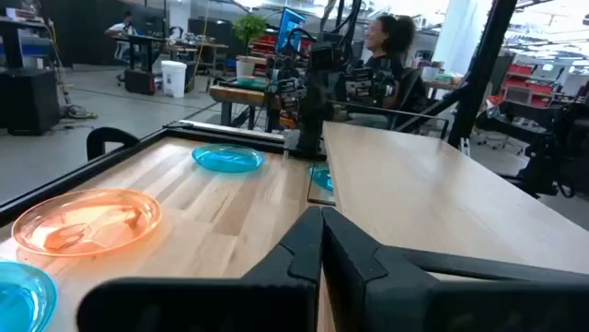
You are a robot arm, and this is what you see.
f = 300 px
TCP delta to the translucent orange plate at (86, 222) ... 11.5 inches left, then 5.8 inches down, then 9.8 inches forward
